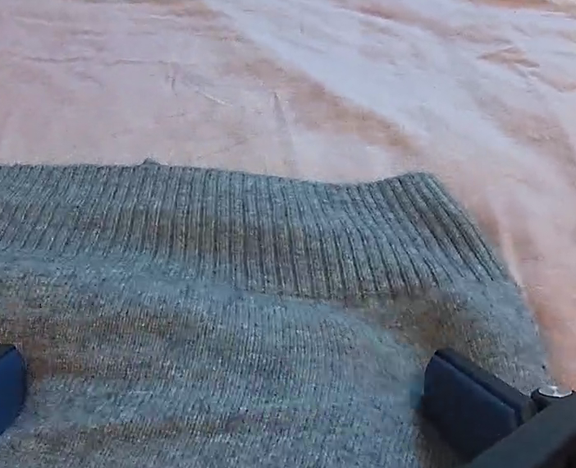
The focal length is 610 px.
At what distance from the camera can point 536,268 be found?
193 mm

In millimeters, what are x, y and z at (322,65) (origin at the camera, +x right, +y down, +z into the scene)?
(19, -87, 311)

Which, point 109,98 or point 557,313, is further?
point 109,98

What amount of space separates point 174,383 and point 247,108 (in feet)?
0.537

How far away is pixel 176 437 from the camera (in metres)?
0.119

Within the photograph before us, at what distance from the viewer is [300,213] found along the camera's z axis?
0.203 m

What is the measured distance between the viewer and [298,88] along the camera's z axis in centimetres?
29.2

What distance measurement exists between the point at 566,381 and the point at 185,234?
0.125 meters

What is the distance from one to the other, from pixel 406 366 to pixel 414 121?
0.156 metres

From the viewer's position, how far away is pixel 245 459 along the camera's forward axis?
0.116m

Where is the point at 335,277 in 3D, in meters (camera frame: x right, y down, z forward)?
(0.014, 0.013, 0.179)

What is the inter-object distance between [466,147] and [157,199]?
0.131 meters

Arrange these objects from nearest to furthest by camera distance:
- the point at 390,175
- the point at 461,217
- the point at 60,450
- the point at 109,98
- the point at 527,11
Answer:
1. the point at 60,450
2. the point at 461,217
3. the point at 390,175
4. the point at 109,98
5. the point at 527,11

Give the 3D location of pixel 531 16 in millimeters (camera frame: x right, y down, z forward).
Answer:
(171, -147, 380)

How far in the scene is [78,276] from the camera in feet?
0.553

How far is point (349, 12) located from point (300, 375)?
0.295 meters

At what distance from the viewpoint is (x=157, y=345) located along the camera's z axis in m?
0.152

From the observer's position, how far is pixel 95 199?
20.6cm

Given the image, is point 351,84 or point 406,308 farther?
point 351,84

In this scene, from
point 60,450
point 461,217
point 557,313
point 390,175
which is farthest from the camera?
point 390,175

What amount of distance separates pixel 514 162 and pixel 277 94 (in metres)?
0.116

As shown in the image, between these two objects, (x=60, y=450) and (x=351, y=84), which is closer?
(x=60, y=450)

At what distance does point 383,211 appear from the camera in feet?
0.683
